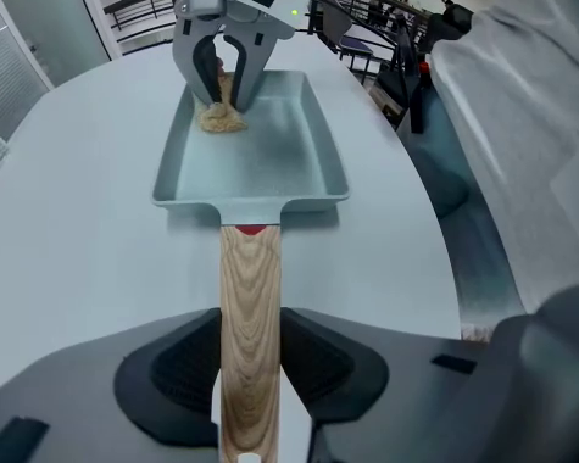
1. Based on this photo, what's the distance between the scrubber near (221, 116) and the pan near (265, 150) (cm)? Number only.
6.4
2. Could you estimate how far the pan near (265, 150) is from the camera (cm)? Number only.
18.9
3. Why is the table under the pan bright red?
The table isn't red; it is white.
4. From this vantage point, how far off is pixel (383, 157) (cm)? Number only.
22.2
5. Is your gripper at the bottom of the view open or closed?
It is closed around a handle.
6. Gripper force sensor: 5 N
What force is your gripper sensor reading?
5 N
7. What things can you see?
I can see a pale blue-green pan with a wooden handle, a tan scrubber, two grippers, a white table and a pale sheet of material at the side.
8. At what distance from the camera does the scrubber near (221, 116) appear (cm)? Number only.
17.2
